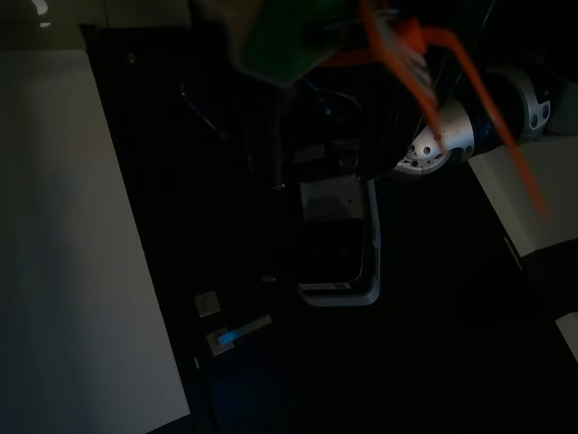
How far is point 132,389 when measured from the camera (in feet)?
2.617

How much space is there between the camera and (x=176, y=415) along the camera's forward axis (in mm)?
793

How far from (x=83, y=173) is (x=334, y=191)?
0.926 m

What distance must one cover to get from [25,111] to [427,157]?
3.499ft

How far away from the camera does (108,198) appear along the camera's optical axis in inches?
36.52

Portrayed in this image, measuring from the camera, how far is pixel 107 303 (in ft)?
2.785

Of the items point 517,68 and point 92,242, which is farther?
point 92,242

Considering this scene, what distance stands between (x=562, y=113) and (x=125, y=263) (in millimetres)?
884

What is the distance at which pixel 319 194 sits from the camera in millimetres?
211

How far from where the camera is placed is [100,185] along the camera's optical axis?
0.933 m

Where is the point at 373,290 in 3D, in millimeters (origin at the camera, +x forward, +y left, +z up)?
(219, -51, -41)

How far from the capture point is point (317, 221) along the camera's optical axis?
0.692 feet

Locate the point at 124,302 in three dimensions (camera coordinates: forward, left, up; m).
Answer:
(0.856, 0.394, -0.188)

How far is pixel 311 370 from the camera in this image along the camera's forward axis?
878mm

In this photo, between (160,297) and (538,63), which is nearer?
(538,63)

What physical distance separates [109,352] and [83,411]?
0.126 m

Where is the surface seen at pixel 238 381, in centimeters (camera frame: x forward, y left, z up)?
(83.4, 11.7, -36.6)

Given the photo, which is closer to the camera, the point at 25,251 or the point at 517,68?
the point at 517,68

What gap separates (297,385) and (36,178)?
2.722 feet

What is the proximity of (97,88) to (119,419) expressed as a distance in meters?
0.870

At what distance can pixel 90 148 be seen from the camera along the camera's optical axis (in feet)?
3.141
